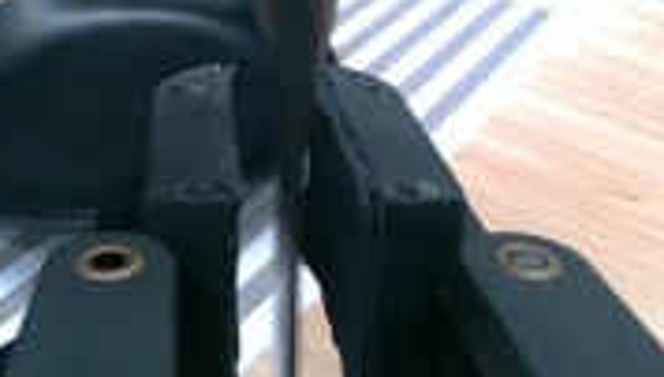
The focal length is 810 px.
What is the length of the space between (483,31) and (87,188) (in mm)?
243

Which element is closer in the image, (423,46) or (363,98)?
(363,98)

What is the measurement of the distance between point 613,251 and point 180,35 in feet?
0.779

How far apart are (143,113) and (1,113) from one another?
7.1cm

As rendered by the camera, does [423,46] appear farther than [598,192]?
Yes

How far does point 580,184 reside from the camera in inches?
14.51

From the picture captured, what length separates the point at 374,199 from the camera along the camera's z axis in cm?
7.9

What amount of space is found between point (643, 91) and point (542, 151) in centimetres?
7.7

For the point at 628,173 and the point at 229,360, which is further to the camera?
the point at 628,173

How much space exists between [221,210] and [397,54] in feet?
1.233

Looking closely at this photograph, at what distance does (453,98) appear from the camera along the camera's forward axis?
41.5 cm

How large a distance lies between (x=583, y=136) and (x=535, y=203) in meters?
0.056

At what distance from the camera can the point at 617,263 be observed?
13.15 inches

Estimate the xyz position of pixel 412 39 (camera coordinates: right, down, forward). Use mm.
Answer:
(43, -84, 458)

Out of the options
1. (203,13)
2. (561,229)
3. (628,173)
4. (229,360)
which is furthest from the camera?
(203,13)

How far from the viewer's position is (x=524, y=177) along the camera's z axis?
371 millimetres

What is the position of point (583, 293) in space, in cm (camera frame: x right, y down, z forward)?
(2.0, 0.8, 7.3)

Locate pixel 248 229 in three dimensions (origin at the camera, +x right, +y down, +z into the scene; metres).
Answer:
(-0.035, 0.016, 0.336)

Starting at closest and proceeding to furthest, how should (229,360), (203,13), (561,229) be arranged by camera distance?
1. (229,360)
2. (561,229)
3. (203,13)

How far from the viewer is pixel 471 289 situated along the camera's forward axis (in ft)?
0.243

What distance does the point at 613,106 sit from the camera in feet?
1.360

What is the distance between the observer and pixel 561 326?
0.068m

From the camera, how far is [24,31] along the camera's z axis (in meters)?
0.420
